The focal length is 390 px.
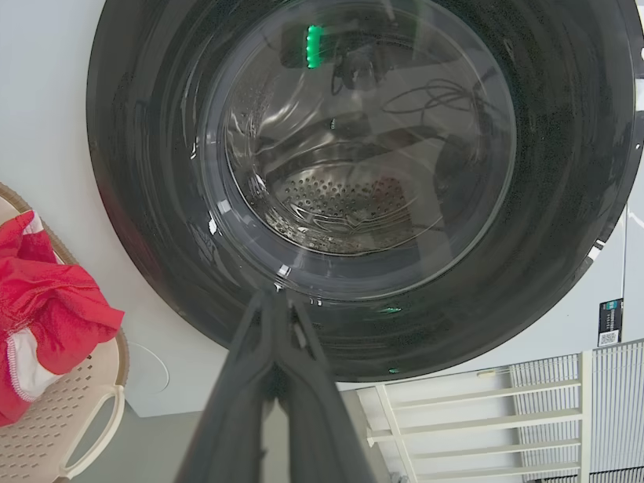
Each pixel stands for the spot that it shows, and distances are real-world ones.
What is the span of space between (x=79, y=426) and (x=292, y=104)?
0.386 metres

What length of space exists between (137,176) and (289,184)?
5.81 inches

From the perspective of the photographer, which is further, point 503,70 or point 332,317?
point 332,317

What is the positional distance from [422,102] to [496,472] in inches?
75.22

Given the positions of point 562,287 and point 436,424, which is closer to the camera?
point 562,287

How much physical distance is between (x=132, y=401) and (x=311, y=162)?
44.9cm

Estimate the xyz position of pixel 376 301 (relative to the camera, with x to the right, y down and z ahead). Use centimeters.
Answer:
(5.7, 6.3, 40.4)

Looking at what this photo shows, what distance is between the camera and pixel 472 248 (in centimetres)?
37.1

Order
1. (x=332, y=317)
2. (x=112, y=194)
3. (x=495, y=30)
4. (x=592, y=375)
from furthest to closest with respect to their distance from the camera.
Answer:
(x=592, y=375) > (x=332, y=317) > (x=112, y=194) > (x=495, y=30)

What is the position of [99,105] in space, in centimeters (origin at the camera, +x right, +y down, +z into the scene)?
(-18.9, -11.6, 30.4)

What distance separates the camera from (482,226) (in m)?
0.363

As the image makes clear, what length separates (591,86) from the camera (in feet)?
0.921

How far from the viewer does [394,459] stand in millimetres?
1714

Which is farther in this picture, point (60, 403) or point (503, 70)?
point (60, 403)

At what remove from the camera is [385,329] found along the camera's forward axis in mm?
402

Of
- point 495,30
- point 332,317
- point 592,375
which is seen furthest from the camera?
point 592,375

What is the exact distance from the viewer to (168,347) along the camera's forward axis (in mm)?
484

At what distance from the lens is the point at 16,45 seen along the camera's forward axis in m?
0.312

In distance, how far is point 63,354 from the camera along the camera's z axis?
315mm

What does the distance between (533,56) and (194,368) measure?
495 millimetres

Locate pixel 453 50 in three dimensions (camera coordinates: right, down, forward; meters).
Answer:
(0.106, -0.154, 0.311)

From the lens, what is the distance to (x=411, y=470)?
1728 mm

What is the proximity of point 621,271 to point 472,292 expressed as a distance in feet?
0.498
